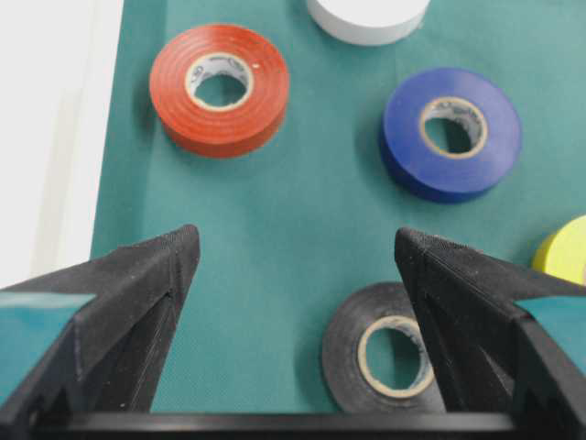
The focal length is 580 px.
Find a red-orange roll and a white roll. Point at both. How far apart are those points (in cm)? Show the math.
Red-orange roll: pixel (208, 50), depth ≈ 31.7 cm
White roll: pixel (357, 22), depth ≈ 32.8 cm
Difference in the image plane ≈ 8.5 cm
Depth difference = 32.8 − 31.7 = 1.1 cm
Total distance = √(difference in the image plane² + depth difference²) = √(8.5² + 1.1²) = 8.6 cm
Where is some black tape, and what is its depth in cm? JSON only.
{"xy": [383, 300], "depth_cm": 27.8}
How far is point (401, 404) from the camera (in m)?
0.261
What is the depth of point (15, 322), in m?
0.096
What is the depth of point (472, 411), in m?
0.119
